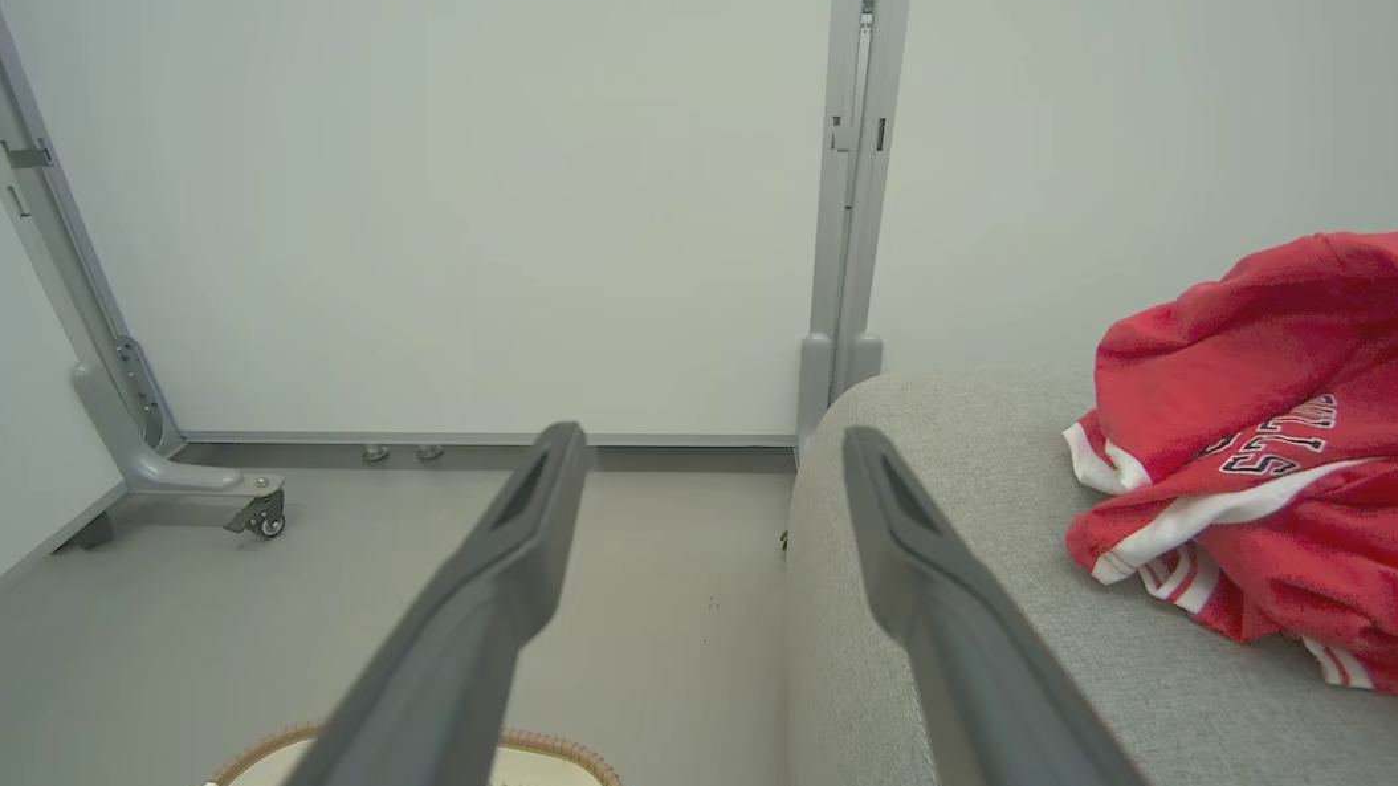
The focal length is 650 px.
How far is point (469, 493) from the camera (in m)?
0.951
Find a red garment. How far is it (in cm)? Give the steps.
Pixel: (1304, 436)
Endpoints: (1301, 240), (1301, 639)
Size in pixels = 639 - 240 = 399 px
Physical size ≈ 15.5 cm
Distance = focal length * physical size / size in pixels = 650 * 15.5 / 399 = 25.3 cm
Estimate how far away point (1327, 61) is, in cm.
67.2
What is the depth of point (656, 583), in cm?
78.4
